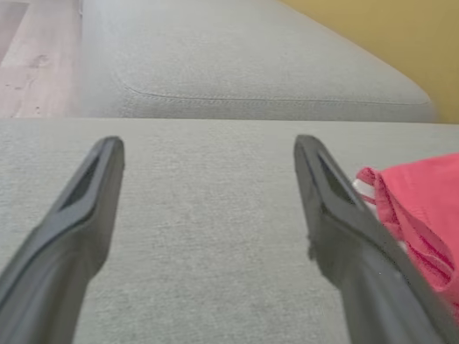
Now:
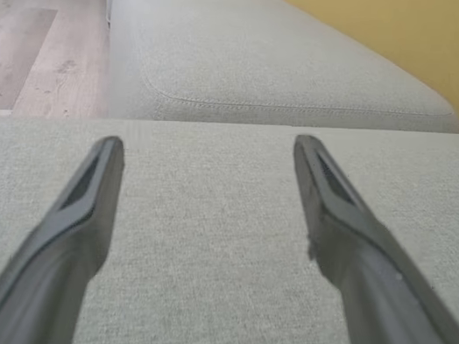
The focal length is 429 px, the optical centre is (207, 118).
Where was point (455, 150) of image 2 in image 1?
[431, 141]
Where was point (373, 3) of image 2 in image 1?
out of view
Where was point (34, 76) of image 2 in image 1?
[4, 72]
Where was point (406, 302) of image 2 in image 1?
on the gripper
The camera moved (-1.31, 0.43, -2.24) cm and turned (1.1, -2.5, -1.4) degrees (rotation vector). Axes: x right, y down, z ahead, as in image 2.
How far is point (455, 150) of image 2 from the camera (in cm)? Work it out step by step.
In image 1: (431, 141)
Lens distortion: small
Without the rotation = (431, 141) rotated by (-1.1, 2.5, 1.4) degrees = (455, 156)
Parallax in y = 156 - 150 = 6 px, too small to triangulate
Depth by eye: about 46.0 cm
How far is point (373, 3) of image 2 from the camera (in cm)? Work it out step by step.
In image 1: out of view, so can't triangulate
Depth by eye: about 105.9 cm
